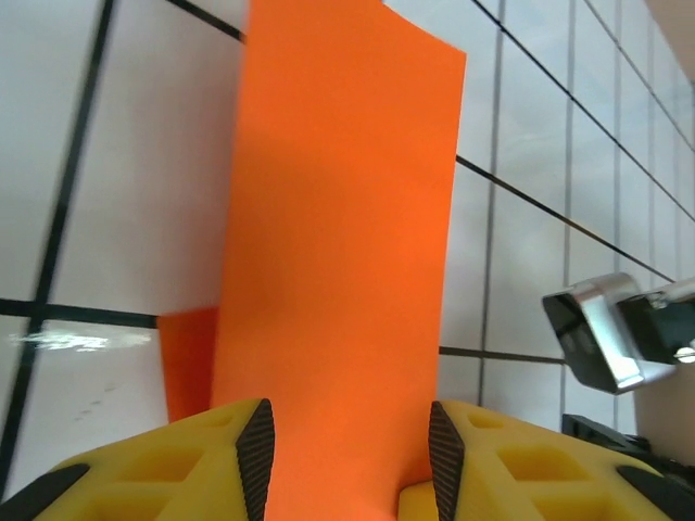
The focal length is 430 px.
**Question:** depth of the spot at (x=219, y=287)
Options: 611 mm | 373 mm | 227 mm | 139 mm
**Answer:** 139 mm

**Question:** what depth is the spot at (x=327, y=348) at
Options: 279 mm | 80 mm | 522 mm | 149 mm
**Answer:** 149 mm

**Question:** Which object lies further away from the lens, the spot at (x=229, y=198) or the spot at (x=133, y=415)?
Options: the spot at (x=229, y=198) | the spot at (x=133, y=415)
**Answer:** the spot at (x=229, y=198)

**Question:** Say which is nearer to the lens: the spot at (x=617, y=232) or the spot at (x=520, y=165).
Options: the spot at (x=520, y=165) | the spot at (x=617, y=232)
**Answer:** the spot at (x=520, y=165)

